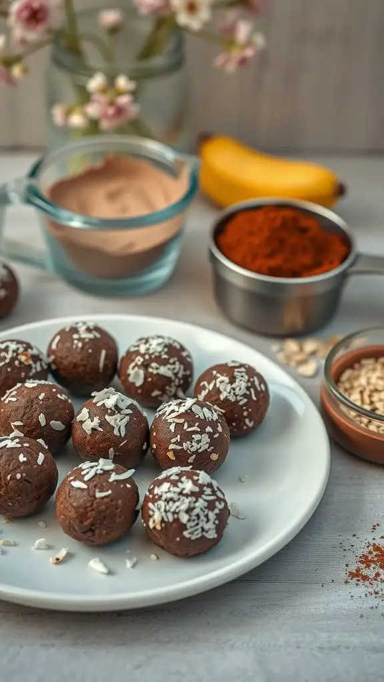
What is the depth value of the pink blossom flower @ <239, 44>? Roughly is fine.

approx. 92 centimetres

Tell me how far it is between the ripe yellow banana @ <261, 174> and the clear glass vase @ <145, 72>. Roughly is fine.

approx. 11 centimetres

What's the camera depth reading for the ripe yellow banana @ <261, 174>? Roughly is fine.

approx. 98 centimetres

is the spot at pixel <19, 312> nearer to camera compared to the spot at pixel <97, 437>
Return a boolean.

false

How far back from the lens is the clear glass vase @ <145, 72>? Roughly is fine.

approx. 94 centimetres

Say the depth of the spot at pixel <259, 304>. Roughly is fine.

approx. 87 centimetres

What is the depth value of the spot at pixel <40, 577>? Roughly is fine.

approx. 71 centimetres

